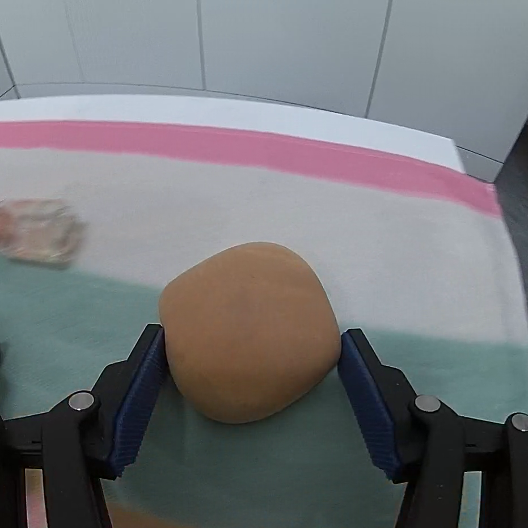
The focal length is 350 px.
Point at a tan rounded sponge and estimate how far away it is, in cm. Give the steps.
Location: (247, 320)
Edges: (170, 371), (325, 293)
Span in pixels = sqrt((325 - 170)^2 + (371 - 293)^2) = 174 px
Physical span: about 5.6 cm
Depth = focal length * physical span / span in pixels = 350 * 5.6 / 174 = 11.3 cm
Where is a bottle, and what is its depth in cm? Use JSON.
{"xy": [36, 230], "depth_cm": 12.7}
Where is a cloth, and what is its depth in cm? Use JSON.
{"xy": [269, 519], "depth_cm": 7.9}
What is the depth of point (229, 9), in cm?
73.0
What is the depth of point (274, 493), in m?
0.084
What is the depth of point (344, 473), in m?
0.087
